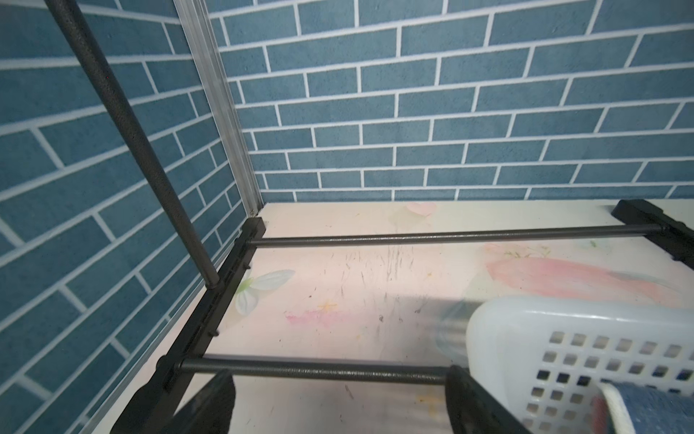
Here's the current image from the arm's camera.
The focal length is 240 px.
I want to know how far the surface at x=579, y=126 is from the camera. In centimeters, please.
roughly 37.8 cm
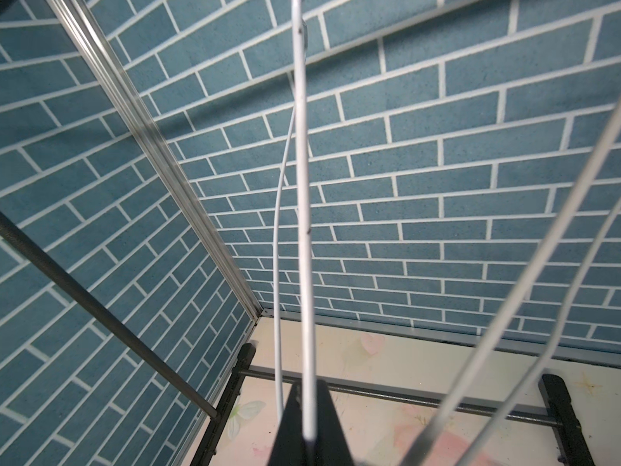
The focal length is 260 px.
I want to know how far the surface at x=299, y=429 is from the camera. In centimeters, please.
roughly 6.9 cm
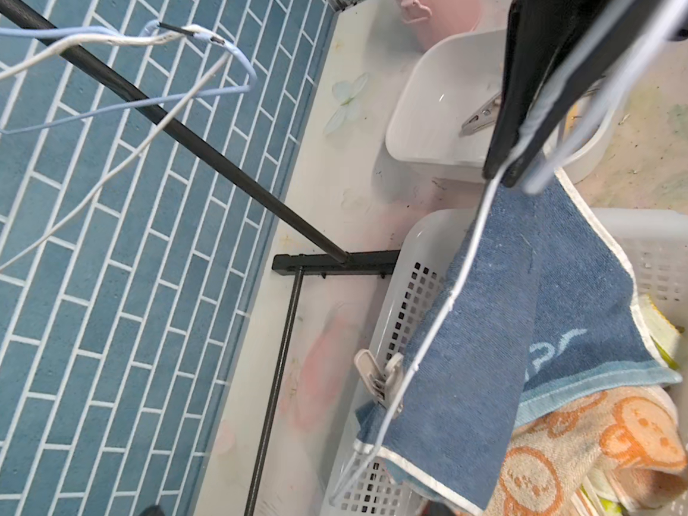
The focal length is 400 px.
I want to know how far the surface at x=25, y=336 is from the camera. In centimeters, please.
roughly 43.9 cm
